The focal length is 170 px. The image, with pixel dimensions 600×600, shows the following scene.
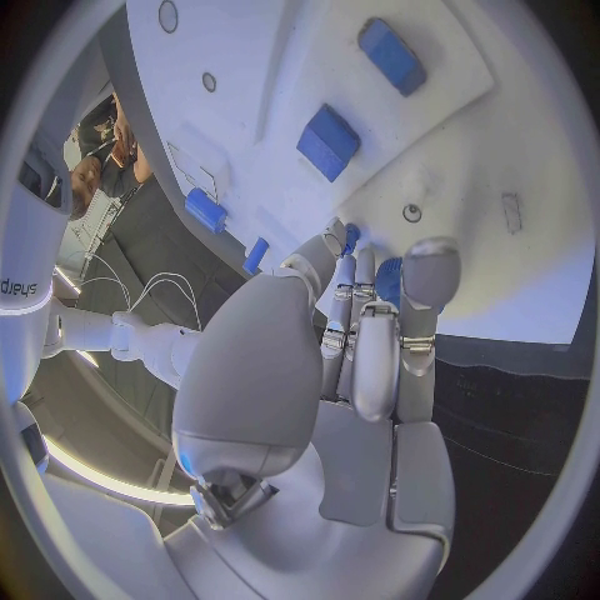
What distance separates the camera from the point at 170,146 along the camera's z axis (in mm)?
119

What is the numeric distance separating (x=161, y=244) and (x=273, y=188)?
58.37 inches

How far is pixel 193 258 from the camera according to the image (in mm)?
1166

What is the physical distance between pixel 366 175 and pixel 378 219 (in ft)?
0.107

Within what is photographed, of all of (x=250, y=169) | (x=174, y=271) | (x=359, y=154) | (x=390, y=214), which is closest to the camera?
(x=359, y=154)

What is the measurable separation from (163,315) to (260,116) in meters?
1.411

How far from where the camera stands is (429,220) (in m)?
0.077

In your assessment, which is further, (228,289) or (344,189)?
(228,289)

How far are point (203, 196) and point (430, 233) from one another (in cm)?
27.3

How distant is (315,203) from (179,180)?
0.295m

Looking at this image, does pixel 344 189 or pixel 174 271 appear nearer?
pixel 344 189

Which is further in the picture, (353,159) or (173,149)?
(173,149)

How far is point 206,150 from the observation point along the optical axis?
121 millimetres

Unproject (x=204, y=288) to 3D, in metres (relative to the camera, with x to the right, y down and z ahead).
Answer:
(-0.756, -0.084, 1.176)

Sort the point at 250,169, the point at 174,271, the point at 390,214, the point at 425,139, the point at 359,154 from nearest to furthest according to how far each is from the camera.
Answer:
the point at 425,139, the point at 359,154, the point at 390,214, the point at 250,169, the point at 174,271

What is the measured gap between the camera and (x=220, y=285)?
1.220 metres

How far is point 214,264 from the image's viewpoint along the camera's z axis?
3.999 feet

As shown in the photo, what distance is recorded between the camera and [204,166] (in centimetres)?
12.6

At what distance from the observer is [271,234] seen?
0.196m

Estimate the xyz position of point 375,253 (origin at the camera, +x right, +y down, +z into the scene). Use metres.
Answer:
(0.059, -0.032, 0.130)

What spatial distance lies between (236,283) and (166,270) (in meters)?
0.588

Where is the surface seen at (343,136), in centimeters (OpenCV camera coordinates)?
(1.7, -5.7, 5.9)

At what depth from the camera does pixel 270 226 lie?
0.189m
